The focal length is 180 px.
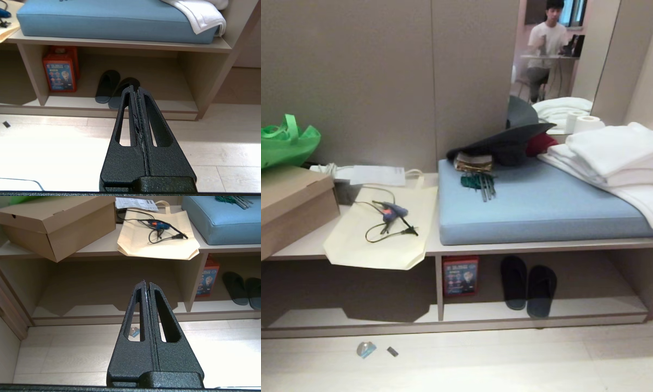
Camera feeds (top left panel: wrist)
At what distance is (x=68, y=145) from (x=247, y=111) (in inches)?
40.23

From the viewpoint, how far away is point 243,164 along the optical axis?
32.28 inches

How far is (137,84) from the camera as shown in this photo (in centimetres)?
101.0

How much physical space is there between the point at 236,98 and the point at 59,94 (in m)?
1.07

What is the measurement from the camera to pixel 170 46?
66.8 centimetres

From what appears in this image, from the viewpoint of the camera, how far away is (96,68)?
1.11 m

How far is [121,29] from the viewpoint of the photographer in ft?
2.08

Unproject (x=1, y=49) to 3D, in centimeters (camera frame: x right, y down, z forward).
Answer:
(-87.7, -33.0, 114.7)

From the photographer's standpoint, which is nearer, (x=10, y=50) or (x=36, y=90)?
(x=36, y=90)

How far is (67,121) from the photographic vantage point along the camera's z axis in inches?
35.35

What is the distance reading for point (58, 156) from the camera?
0.77 m

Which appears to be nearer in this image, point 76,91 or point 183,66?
point 76,91

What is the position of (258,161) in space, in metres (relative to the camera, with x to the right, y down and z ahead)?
(0.594, 0.295, 0.836)

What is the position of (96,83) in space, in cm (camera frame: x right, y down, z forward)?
(-20.0, -8.5, 100.9)

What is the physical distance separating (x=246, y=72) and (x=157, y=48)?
100.3cm

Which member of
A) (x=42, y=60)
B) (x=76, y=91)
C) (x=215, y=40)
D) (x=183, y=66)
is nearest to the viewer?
(x=215, y=40)

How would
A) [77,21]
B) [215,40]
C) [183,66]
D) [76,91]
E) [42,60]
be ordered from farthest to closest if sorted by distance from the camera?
[183,66], [76,91], [42,60], [215,40], [77,21]

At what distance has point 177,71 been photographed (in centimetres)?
115.3

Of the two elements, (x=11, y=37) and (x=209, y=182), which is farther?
(x=209, y=182)

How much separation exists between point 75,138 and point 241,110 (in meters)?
0.96

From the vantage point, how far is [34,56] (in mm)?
733

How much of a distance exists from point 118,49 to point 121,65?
0.14 meters

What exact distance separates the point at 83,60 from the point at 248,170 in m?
1.07
